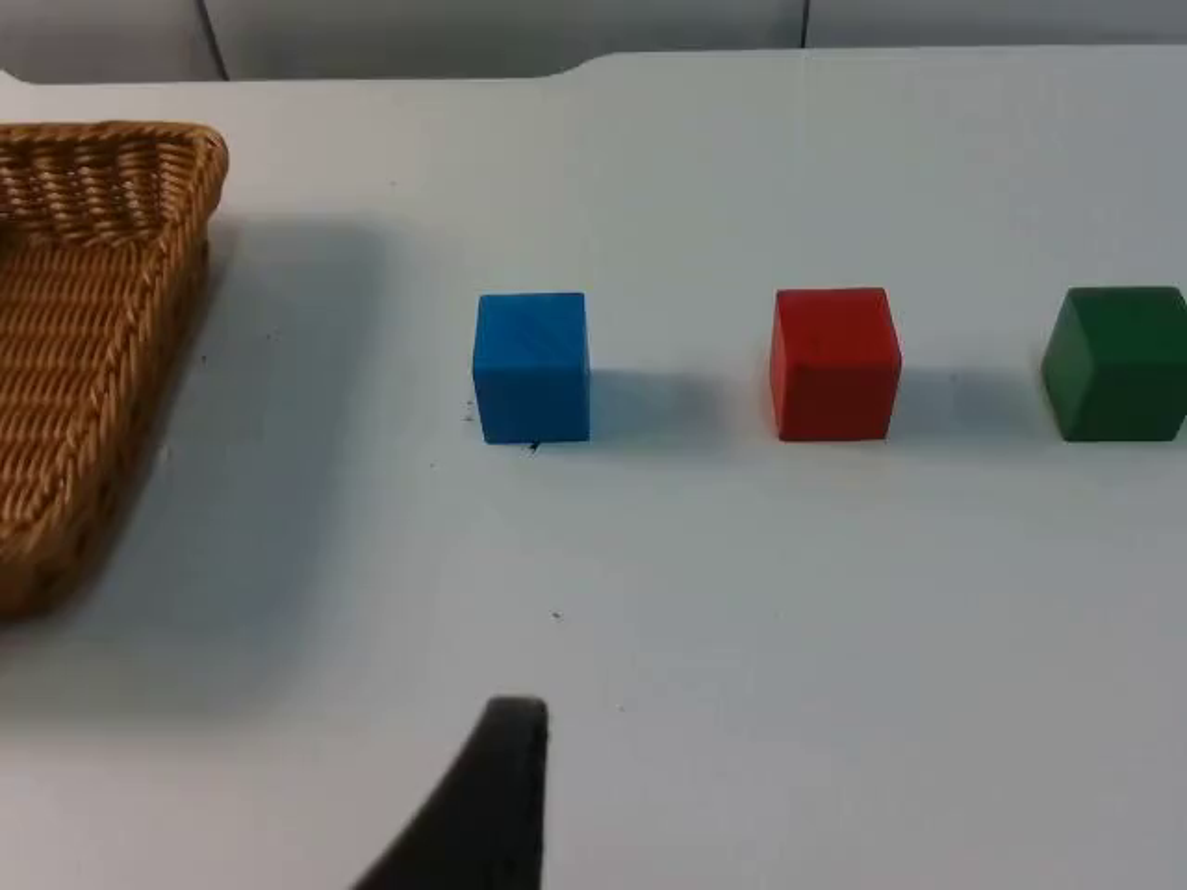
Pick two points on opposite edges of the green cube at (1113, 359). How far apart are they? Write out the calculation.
Real size ~ 6.6 cm
Edge pixels: (1113, 288), (1113, 440)
Size in the image = 440 - 288 = 152 px
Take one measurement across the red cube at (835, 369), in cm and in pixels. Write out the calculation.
Real size ~ 6.7 cm
Edge pixels: (835, 290), (835, 440)
Size in the image = 440 - 290 = 150 px
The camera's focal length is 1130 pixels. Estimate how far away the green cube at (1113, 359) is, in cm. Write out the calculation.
Depth = focal length * real size / size in the image = 1130 * 6.6 / 152 = 49.1 cm
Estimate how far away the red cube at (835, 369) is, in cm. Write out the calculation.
Depth = focal length * real size / size in the image = 1130 * 6.7 / 150 = 50.5 cm
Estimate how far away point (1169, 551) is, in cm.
46.5
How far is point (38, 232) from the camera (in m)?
0.62
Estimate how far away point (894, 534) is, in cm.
47.7
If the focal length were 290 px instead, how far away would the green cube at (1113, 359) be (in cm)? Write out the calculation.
Depth = focal length * real size / size in the image = 290 * 6.6 / 152 = 12.6 cm
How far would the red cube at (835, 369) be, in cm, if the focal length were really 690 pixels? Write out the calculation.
Depth = focal length * real size / size in the image = 690 * 6.7 / 150 = 30.8 cm
